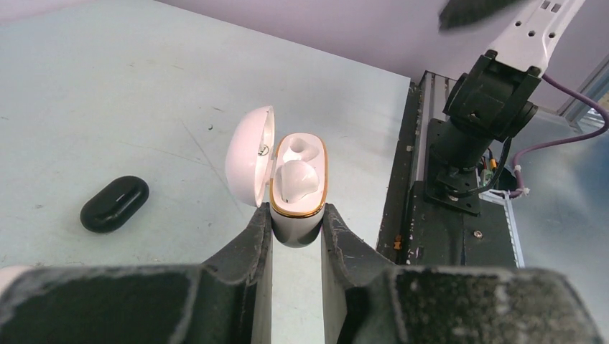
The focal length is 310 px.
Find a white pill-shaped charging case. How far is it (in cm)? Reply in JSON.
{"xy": [292, 168], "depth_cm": 11.8}
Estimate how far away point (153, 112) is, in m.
0.425
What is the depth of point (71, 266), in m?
0.260
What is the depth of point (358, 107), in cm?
52.9
